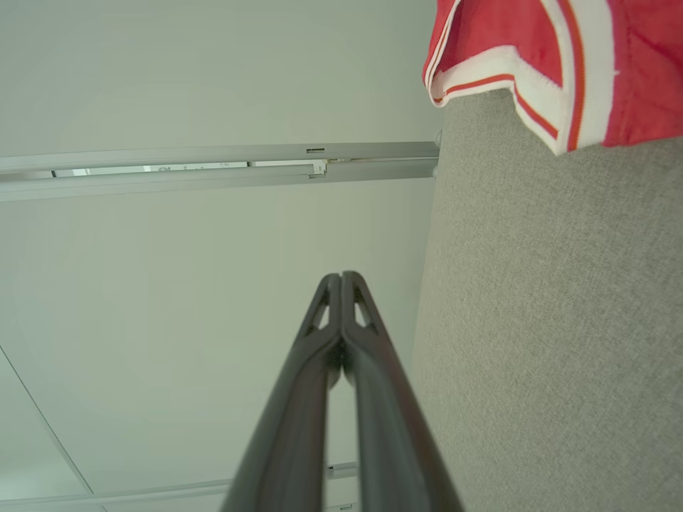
What's the distance between the spot located at (586,57) and the spot located at (586,321)? Answer in a sentence.
Answer: The spot located at (586,57) and the spot located at (586,321) sit about 13 centimeters from each other.
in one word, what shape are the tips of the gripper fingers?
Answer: pointed
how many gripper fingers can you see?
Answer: there are two gripper fingers.
Taking 30 centimeters as the threshold, is the spot located at (586,57) beyond it from the camera? True or false?
Answer: false
If I'm looking through this camera, how far away is the spot located at (586,321)? Answer in a sentence.
Answer: The picture puts the spot located at (586,321) at a depth of 19 centimeters.
So how far is the surface at (178,81) from the surface at (223,441)? Answer in a sentence.
Answer: The segment joining the surface at (178,81) and the surface at (223,441) has a length of 77 centimeters.
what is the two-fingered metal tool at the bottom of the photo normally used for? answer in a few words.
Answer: gripping and picking things up
